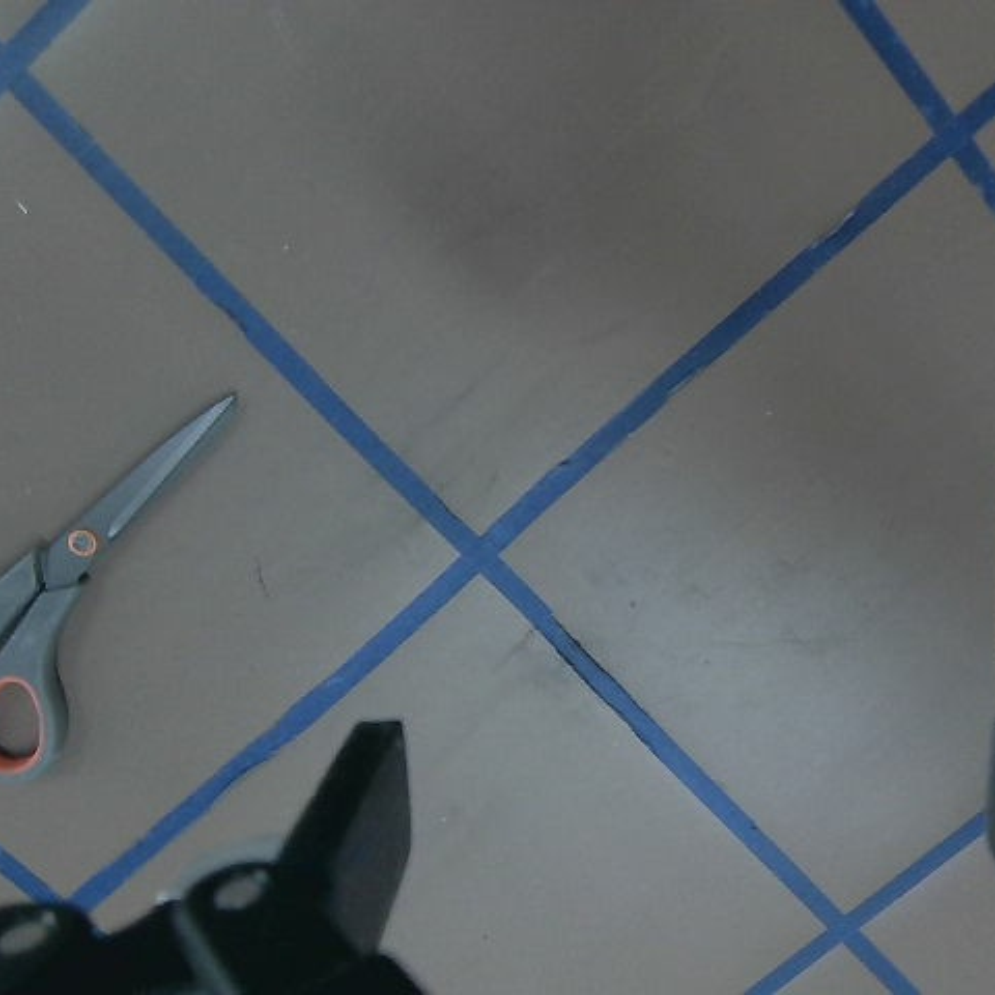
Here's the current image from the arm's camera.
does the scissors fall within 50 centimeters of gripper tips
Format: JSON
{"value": true}
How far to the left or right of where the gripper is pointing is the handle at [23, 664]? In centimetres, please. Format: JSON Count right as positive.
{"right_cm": -25.0}
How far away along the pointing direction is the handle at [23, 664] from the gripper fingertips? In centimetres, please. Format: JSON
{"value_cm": 19.9}
